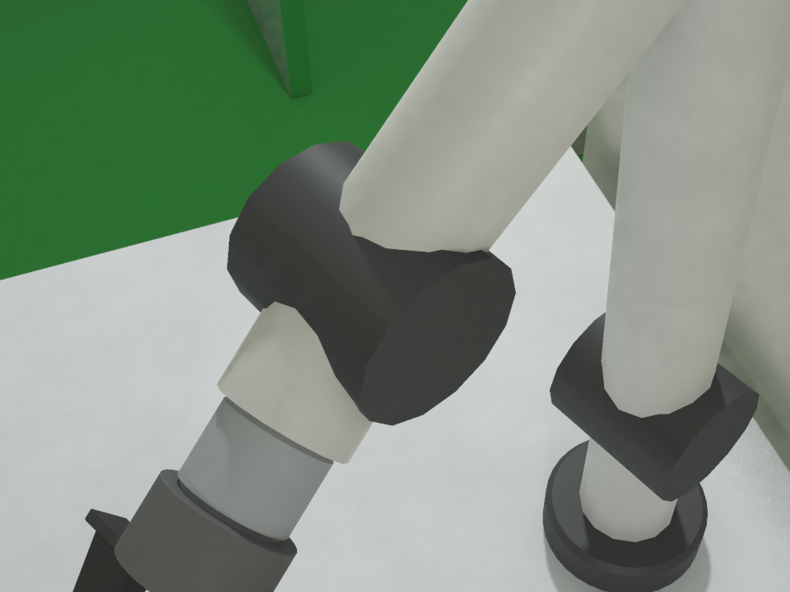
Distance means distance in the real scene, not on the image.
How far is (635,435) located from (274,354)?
0.28 m

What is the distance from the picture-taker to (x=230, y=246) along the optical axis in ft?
1.57

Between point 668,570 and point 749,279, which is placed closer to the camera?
point 668,570

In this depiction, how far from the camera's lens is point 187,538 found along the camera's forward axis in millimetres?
447

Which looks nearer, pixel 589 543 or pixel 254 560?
pixel 254 560

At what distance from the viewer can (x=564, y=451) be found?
2.775 ft

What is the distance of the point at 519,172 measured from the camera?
423 mm

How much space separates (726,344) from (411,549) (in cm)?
32.9

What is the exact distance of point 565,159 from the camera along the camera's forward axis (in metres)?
1.05

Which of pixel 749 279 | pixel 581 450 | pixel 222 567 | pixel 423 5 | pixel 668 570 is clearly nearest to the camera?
pixel 222 567

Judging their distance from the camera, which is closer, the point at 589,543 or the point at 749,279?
the point at 589,543

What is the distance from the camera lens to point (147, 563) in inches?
17.71

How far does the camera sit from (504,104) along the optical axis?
40.6cm

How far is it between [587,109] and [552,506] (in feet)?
1.38

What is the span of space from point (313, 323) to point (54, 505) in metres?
0.46

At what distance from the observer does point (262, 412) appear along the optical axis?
0.45 m

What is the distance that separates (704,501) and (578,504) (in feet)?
0.28

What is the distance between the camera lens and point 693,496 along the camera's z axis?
2.558ft

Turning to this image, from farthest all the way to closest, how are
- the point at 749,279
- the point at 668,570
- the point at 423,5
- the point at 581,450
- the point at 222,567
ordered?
the point at 423,5
the point at 749,279
the point at 581,450
the point at 668,570
the point at 222,567

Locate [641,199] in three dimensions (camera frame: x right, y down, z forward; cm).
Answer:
(11.1, -4.3, 51.6)

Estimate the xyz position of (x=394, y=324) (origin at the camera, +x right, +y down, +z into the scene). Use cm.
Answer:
(0.0, 1.1, 42.7)

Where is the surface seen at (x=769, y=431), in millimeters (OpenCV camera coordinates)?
(297, 108, 915)

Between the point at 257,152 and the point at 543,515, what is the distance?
162.1cm
